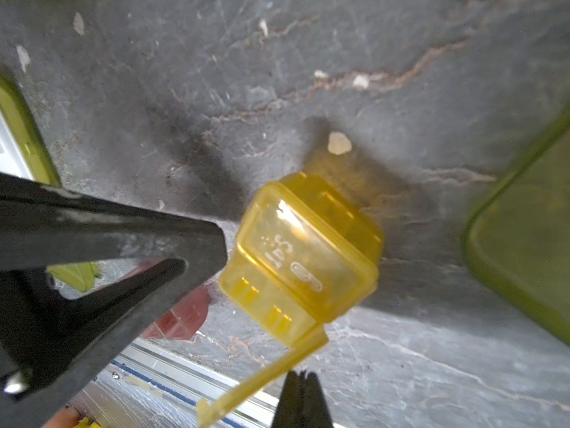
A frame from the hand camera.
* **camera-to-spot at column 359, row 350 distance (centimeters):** 12
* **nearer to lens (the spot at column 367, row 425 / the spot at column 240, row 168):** spot at column 240, row 168
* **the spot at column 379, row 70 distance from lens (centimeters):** 7
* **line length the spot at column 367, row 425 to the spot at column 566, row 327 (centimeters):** 11
